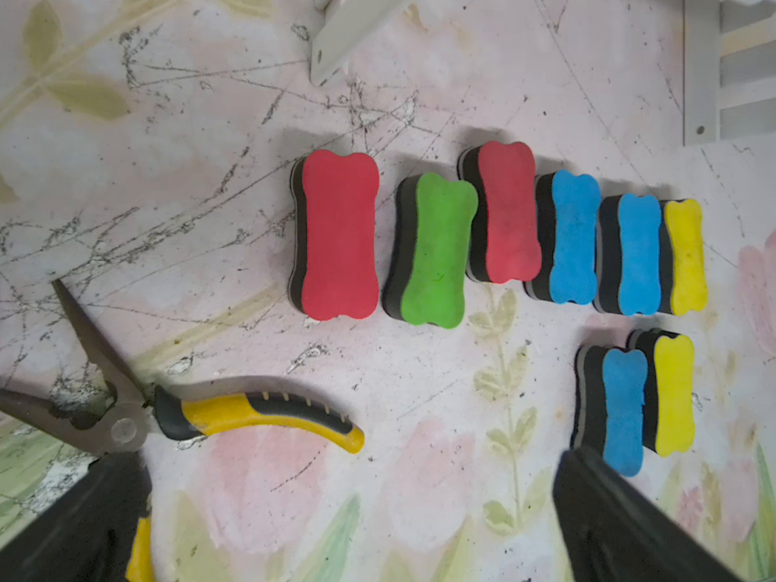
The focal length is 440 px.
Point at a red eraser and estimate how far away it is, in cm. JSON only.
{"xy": [332, 182], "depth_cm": 19.9}
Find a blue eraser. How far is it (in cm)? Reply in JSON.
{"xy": [626, 365], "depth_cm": 27.1}
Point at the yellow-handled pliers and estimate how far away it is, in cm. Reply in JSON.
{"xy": [105, 434], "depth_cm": 17.0}
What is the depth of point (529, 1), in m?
0.272
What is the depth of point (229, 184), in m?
0.202
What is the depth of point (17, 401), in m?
0.161
